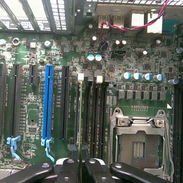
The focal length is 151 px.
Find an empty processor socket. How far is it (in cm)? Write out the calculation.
Pixel: (137, 142)
Edge pixels: (118, 150), (158, 150)
Apparent size = 158 − 118 = 40 px
Real size ≈ 5.0 cm
Distance from the camera = focal length × real size ÷ apparent size = 151 × 5.0 ÷ 40 = 18.9 cm
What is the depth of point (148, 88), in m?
0.19
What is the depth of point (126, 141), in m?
0.19
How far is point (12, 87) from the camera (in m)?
0.19
